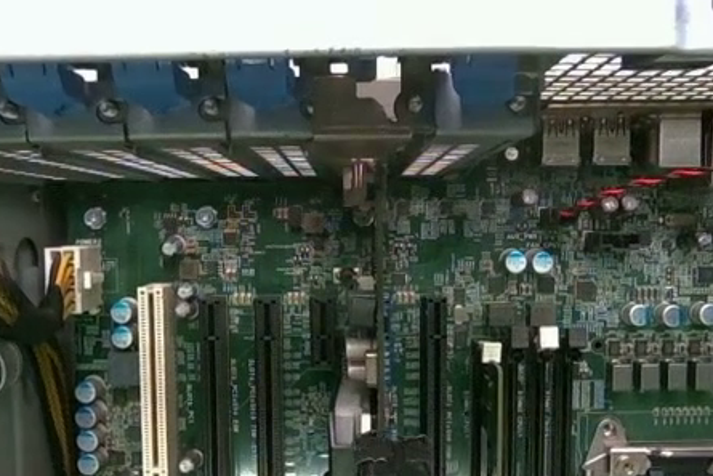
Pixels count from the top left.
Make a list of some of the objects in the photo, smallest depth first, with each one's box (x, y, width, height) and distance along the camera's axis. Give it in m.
blue plastic clip: [226, 58, 72, 54], 0.114 m
blue plastic clip: [111, 61, 83, 53], 0.115 m
blue plastic clip: [450, 54, 69, 61], 0.116 m
black memory slot: [309, 298, 27, 67], 0.226 m
silver capacitor: [620, 301, 31, 28], 0.227 m
silver capacitor: [654, 303, 27, 26], 0.228 m

